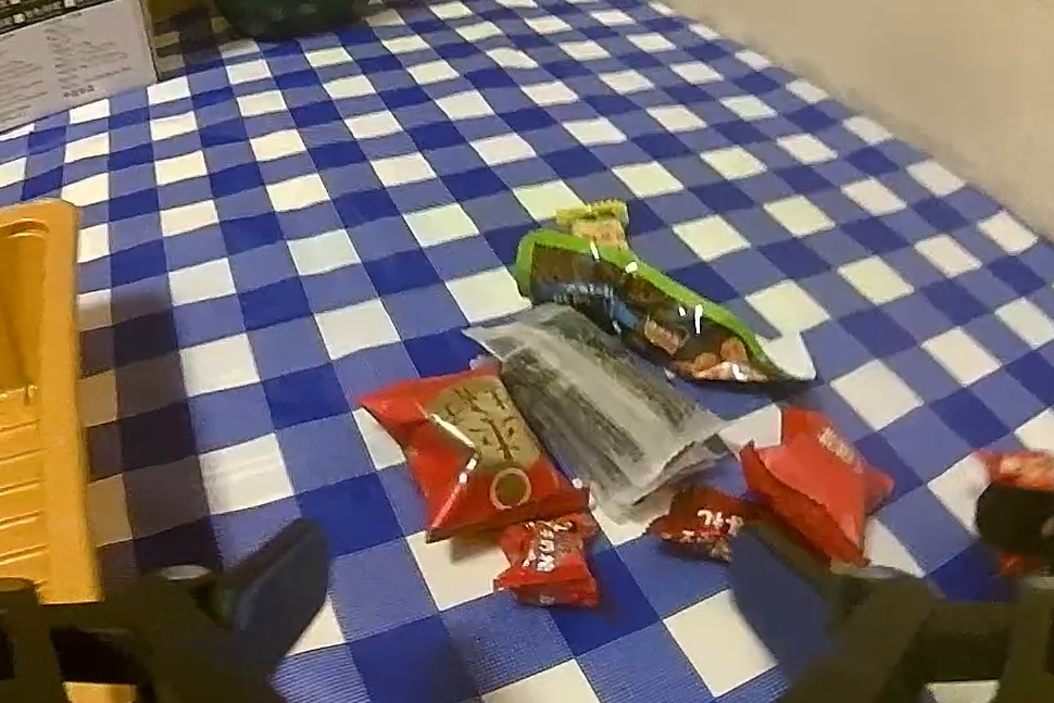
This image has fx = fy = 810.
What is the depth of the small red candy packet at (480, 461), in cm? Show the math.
Actual size ≈ 5.0 cm
Edge pixels: (438, 377), (511, 523)
Apparent size = sqrt((511 - 438)^2 + (523 - 377)^2) = 163 px
Depth = focal length * actual size / apparent size = 810 * 5.0 / 163 = 24.8 cm
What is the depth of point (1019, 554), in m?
0.186
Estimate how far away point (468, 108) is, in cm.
45.6
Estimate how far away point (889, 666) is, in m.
0.072
